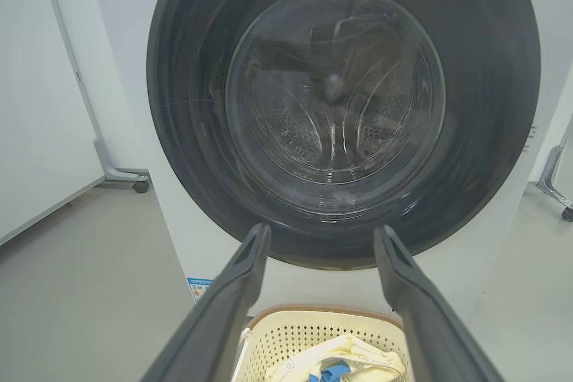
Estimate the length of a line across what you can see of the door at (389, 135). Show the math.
Actual size ~ 46.0 cm
Endpoints: (157, 135), (526, 135)
Size in pixels = 526 - 157 = 369 px
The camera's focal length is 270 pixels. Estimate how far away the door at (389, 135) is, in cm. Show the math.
Depth = focal length * actual size / size in pixels = 270 * 46.0 / 369 = 33.7 cm
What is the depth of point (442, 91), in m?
0.340
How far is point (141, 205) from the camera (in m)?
1.019
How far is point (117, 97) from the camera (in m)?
0.979
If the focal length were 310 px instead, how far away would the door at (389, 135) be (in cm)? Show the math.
Depth = focal length * actual size / size in pixels = 310 * 46.0 / 369 = 38.6 cm
